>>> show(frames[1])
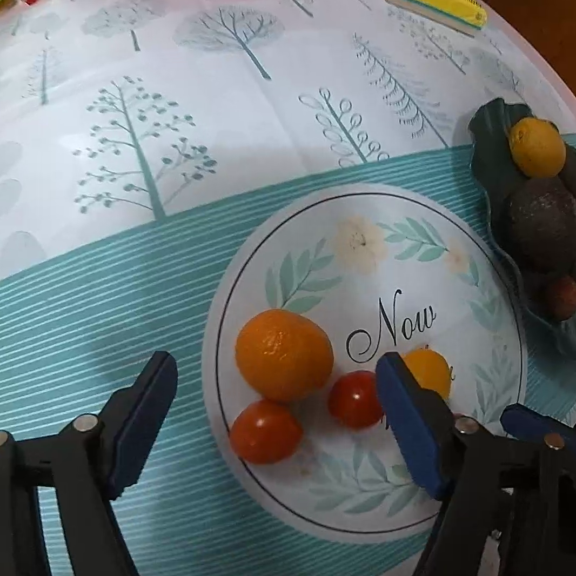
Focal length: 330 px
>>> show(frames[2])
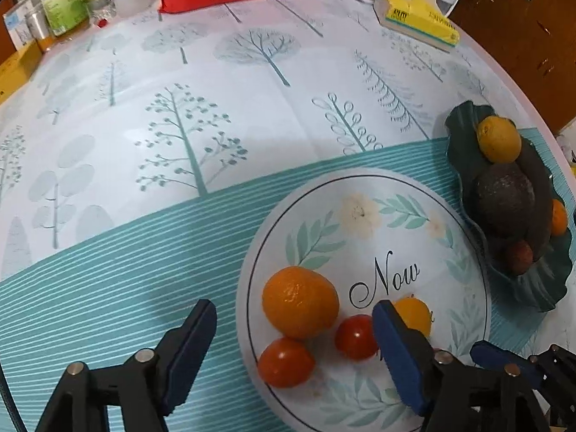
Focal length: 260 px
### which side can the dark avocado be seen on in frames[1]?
right

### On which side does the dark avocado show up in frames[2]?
right

